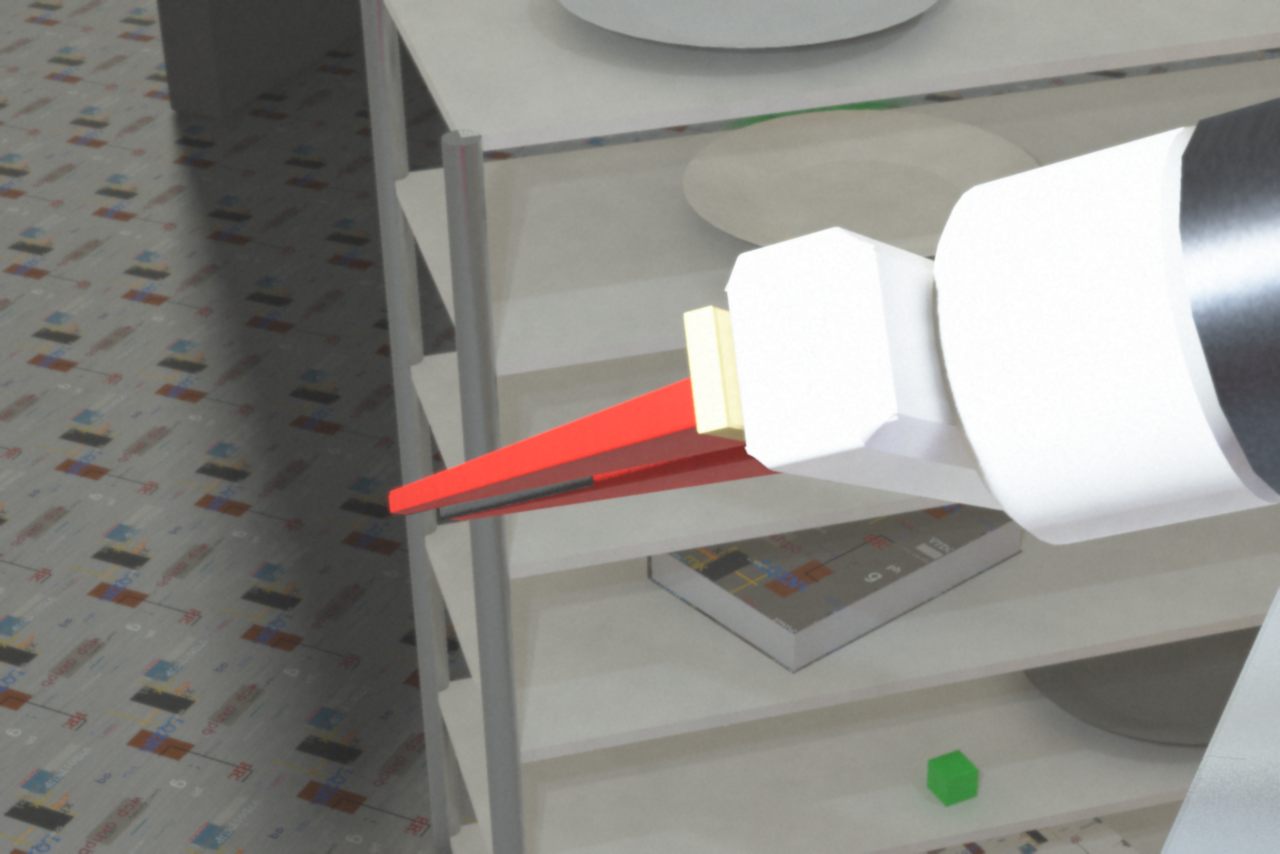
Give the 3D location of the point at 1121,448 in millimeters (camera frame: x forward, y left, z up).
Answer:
(356, -72, -3)

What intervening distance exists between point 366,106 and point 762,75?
180.3 cm

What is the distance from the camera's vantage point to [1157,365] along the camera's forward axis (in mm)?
347

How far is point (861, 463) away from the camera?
0.364 metres

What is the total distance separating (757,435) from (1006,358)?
0.128 feet

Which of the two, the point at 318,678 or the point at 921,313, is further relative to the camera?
the point at 318,678

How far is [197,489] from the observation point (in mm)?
2244

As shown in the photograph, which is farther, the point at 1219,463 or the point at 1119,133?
the point at 1119,133

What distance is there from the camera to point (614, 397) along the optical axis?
1.541m

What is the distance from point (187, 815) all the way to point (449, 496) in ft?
4.788

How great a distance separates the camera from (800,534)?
1583 mm

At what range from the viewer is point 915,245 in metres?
1.399

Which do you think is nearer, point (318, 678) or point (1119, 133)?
point (1119, 133)

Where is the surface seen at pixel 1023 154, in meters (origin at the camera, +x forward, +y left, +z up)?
(1.482, -0.238, 0.169)

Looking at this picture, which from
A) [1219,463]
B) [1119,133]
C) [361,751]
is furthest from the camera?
[361,751]

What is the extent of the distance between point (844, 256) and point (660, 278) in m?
1.035

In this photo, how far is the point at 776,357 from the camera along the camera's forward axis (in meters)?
0.359

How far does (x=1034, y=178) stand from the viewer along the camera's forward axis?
1.226 ft

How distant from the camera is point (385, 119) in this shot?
4.906 ft

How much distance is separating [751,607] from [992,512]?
194 mm

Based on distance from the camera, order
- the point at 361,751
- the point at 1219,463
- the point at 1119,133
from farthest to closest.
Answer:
the point at 361,751 > the point at 1119,133 > the point at 1219,463

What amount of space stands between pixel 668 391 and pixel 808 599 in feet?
3.727

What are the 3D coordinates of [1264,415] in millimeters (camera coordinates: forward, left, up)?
(344, -90, 2)
